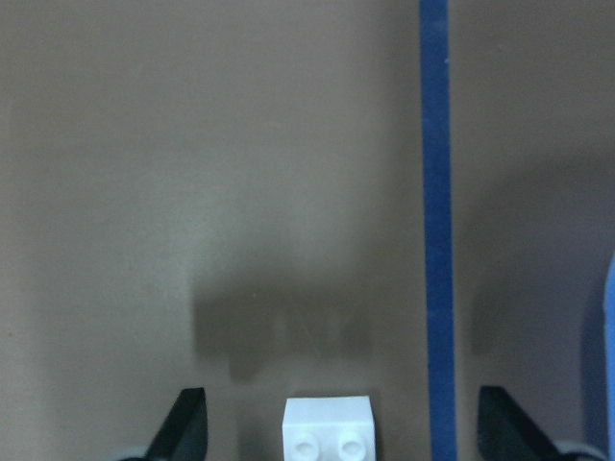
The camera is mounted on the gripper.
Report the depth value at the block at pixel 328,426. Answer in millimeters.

I'd estimate 153mm.

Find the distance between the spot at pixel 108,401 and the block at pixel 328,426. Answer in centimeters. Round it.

Roughly 9cm in a straight line.

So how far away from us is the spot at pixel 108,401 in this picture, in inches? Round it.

Its depth is about 7in.

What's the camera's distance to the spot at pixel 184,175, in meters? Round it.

I'd estimate 0.16m.

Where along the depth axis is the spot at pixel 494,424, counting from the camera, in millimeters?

The camera is 133mm from the spot at pixel 494,424.

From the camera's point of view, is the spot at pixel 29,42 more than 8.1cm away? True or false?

true

